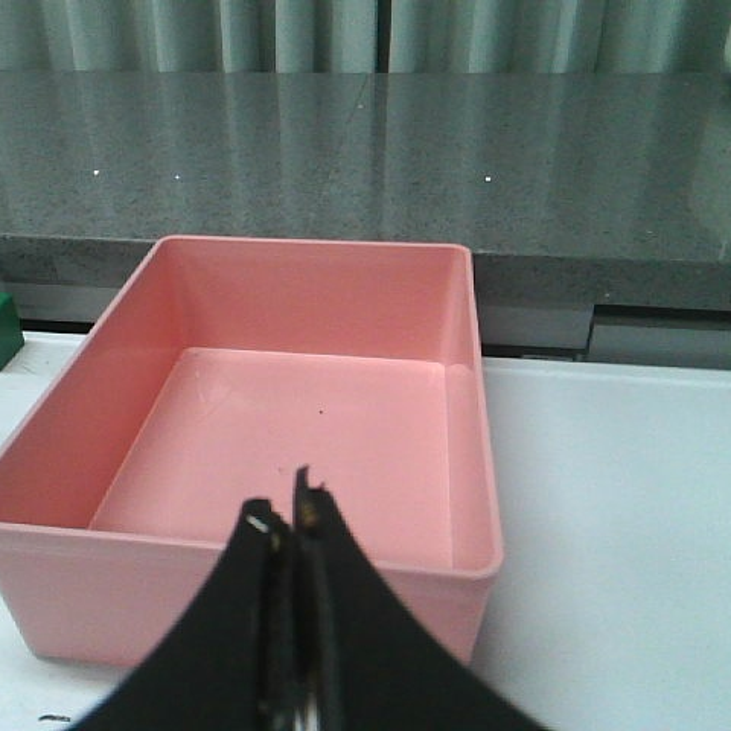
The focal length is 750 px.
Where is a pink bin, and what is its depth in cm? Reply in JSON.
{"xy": [244, 361], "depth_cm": 61.1}
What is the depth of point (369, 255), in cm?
56.0
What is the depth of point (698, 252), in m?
0.554
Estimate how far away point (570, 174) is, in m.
0.710
